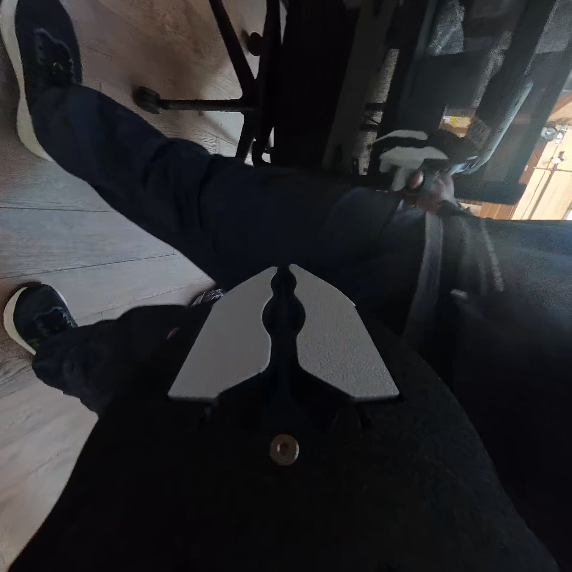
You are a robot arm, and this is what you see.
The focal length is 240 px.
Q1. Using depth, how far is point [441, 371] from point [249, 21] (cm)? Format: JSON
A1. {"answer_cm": 146.1}

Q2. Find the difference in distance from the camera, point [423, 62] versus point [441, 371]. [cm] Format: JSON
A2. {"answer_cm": 49.4}

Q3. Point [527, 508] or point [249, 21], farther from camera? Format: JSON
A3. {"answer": "point [249, 21]"}

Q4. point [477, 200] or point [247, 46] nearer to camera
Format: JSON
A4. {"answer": "point [477, 200]"}

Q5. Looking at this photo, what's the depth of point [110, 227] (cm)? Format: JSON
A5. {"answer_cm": 75.3}

